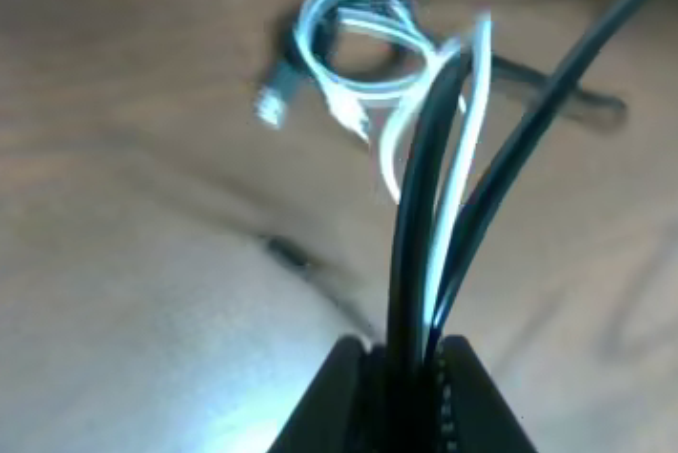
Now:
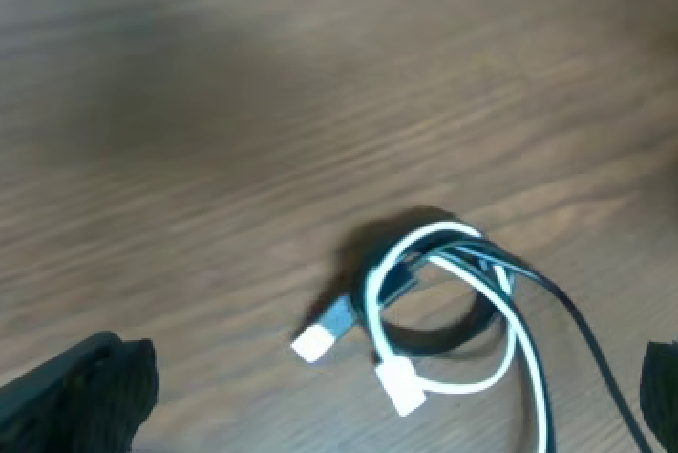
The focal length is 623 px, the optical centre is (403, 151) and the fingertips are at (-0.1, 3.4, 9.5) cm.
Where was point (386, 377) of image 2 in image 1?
[332, 103]
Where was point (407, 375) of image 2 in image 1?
[347, 94]
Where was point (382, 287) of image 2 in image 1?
[312, 42]
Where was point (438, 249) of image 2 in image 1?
[346, 7]
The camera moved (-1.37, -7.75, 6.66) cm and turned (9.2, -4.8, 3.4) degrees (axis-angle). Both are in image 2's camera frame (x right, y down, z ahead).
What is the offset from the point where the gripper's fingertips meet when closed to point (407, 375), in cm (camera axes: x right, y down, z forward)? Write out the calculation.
Match in image 1: (347, 94)
Lens distortion: small
Corrected for the turn = (347, 94) rotated by (-9.2, 4.8, -3.4) degrees = (399, 196)
Parallax in y = 196 - 375 = -179 px
Pixels from centre = 196 - 151 = 45 px
Depth = (focal length * move down - pixels from centre * move ahead) / parallax = (623 * (-7.75) - 45 * 6.66) / (-179) = (-4828.25 - 299.7) / (-179) = -5127.95 / (-179) = 28.6 cm
Right of the camera = (x - centre x) * depth / focal length = (407 - 403) * 28.6 / 623 = 0.2 cm
Down from the camera = (y - centre y) * depth / focal length = (375 - 151) * 28.6 / 623 = 10.3 cm
From the fingertips = (right, down, depth) - fingertips = (0.2, 10.3, 28.6) - (-0.1, 3.4, 9.5) = (0.3, 6.9, 19.1) cm
Between the fingers? no
